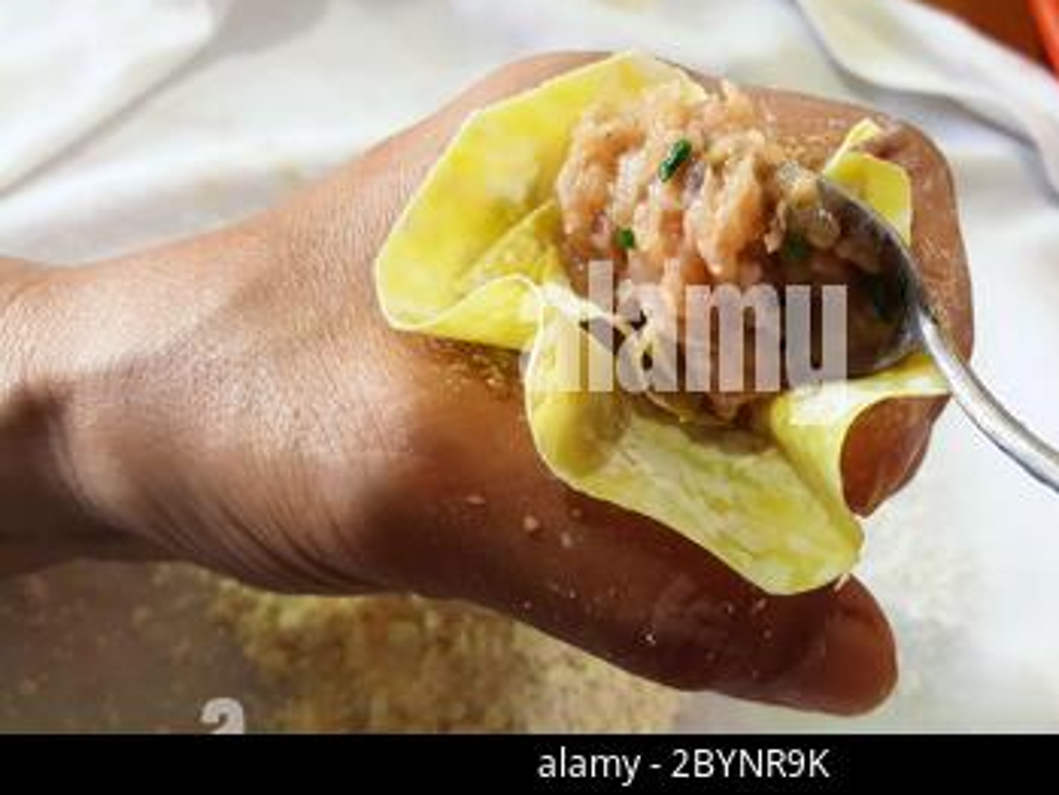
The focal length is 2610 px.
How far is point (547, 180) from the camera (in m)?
0.430
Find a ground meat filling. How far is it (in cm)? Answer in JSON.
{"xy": [693, 210], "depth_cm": 39.7}
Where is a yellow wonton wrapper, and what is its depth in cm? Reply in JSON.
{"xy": [614, 432], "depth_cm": 41.2}
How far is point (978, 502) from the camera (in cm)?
54.5
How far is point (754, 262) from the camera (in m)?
0.397
